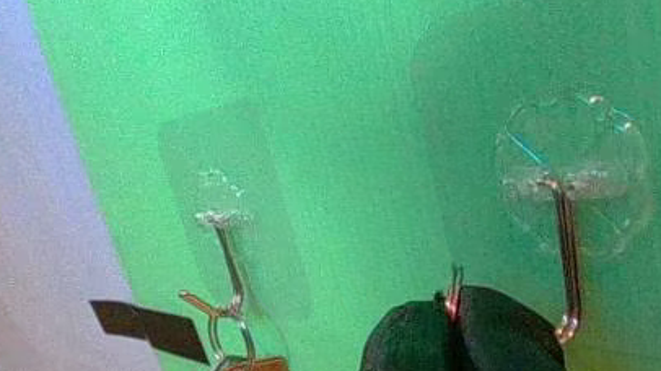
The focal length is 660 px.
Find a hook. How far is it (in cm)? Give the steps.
Position in the image: (567, 329)
Endpoints: (554, 178), (573, 337)
Span in the image = √((573 - 554)² + (337 - 178)²) = 160 px
Real span ≈ 2.5 cm
Distance = focal length × real span / span in the image = 660 × 2.5 / 160 = 10.3 cm
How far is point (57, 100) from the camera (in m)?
0.231
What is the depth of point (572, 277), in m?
0.098
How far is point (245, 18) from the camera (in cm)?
13.3
